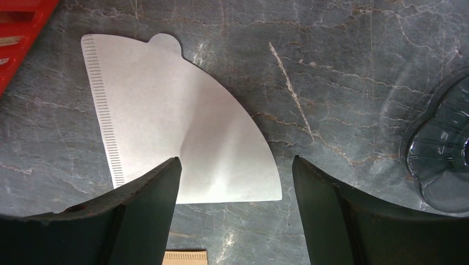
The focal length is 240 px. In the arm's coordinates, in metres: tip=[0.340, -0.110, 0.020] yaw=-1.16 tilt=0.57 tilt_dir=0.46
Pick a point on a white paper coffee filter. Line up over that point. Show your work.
White paper coffee filter: at (177, 116)
Going straight down, the gripper lands at: (235, 156)
Offset right in the picture ≈ -0.037 m
Offset up in the picture ≈ 0.027 m
Picture right, in the arm's axes = (cos(yaw), sin(yaw)) = (cos(-1.16), sin(-1.16)) = (0.399, -0.917)
Picture up, in the arm's axes = (-sin(yaw), cos(yaw)) = (0.917, 0.399)
Move = offset right × picture right + offset up × picture up = -0.037 × (0.399, -0.917) + 0.027 × (0.917, 0.399) = (0.010, 0.045) m
New position = tip + move = (0.340, -0.110) + (0.010, 0.045) = (0.350, -0.065) m
Length of the move = √(0.010² + 0.045²) = 0.046 m
Lined up to begin with (within 0.02 m)? 0.046 ≥ 0.02, so no
